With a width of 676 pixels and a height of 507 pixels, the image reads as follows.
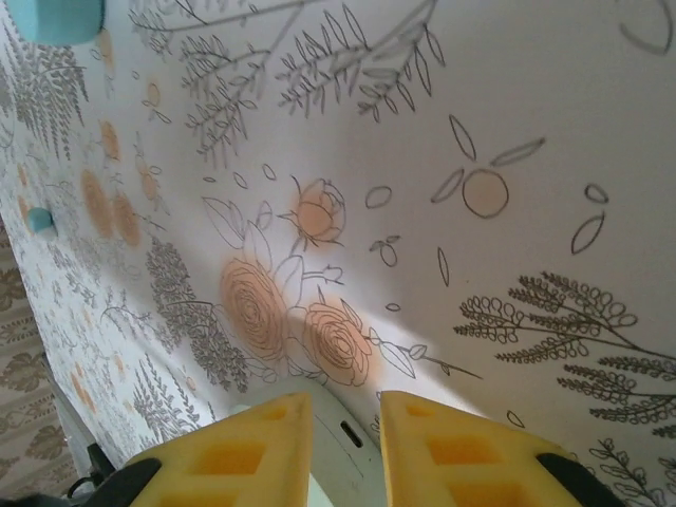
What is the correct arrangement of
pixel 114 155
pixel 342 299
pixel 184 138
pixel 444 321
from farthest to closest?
pixel 114 155, pixel 184 138, pixel 342 299, pixel 444 321

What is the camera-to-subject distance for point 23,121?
11.58 inches

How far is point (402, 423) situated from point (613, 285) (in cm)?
4.3

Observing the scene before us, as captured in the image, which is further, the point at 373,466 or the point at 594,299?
the point at 373,466

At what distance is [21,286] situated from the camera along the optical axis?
58.4 cm

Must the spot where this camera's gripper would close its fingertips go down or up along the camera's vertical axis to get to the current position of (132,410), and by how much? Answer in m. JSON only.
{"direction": "down", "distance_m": 0.086}

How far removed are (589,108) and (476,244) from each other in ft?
0.100

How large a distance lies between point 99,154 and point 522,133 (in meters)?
0.210

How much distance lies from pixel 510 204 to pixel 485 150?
0.036ft

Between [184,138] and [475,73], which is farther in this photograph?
[184,138]

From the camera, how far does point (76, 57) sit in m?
0.195

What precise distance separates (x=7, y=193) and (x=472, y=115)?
502 mm

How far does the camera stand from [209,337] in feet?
0.594

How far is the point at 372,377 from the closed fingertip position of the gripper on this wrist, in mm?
23

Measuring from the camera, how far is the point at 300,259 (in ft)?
0.400

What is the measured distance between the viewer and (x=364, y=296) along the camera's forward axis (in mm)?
108

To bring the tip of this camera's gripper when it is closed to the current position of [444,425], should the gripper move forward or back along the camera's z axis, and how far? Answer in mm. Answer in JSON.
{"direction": "back", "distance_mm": 20}

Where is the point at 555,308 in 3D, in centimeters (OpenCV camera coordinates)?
(3.9, 1.0, 7.5)

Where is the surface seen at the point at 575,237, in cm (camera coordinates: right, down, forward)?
(4.0, -0.3, 7.0)

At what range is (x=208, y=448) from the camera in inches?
2.69

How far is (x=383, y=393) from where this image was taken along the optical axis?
0.294 feet

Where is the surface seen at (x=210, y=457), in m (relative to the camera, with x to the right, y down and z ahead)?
(-0.022, 0.034, 0.069)

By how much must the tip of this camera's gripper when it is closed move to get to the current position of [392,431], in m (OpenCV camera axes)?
(0.008, -0.003, -0.018)

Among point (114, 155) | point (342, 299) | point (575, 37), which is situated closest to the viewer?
point (575, 37)

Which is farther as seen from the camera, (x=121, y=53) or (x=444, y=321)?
(x=121, y=53)

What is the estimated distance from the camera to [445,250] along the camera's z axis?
88mm
